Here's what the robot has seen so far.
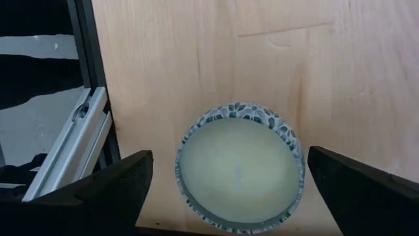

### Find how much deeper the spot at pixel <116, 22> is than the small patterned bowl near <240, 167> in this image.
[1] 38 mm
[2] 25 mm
1

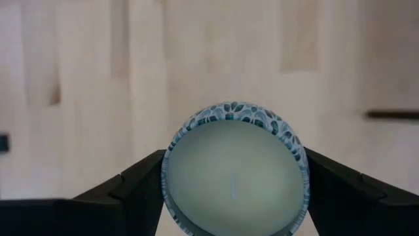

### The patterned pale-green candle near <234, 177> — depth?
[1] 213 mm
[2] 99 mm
2

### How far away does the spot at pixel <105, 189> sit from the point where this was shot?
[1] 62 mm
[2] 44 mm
1

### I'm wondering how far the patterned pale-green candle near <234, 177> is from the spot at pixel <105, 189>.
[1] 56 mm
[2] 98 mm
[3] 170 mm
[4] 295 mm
1

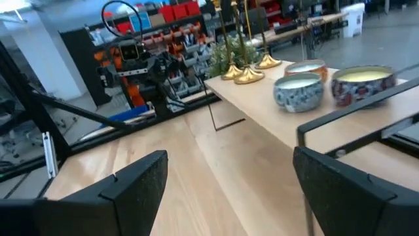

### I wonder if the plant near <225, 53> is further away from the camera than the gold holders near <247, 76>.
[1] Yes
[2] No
1

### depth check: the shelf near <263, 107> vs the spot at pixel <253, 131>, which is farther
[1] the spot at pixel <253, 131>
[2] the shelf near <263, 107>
1

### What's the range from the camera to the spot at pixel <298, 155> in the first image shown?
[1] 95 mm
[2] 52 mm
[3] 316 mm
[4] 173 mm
1

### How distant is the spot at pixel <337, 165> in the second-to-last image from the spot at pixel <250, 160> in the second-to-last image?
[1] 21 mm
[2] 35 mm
2

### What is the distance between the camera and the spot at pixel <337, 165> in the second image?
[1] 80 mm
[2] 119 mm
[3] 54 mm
1

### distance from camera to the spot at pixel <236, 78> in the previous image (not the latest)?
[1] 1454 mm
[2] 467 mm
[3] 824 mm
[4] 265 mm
4

